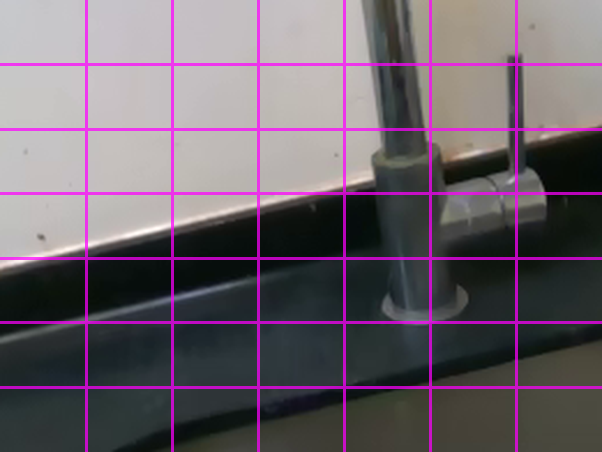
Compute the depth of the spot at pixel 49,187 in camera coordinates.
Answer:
approximately 18.0 in
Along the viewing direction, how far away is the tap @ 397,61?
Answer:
approximately 14.2 in
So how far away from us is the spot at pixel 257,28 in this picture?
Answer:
approximately 17.4 in
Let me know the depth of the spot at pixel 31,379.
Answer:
approximately 16.3 in
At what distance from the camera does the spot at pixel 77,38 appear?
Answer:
approximately 16.9 in
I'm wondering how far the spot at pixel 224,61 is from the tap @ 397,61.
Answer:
approximately 5.0 in
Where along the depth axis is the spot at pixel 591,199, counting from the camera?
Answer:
approximately 19.2 in
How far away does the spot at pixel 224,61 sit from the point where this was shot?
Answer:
approximately 17.6 in
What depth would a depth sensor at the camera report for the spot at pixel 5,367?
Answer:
approximately 16.9 in
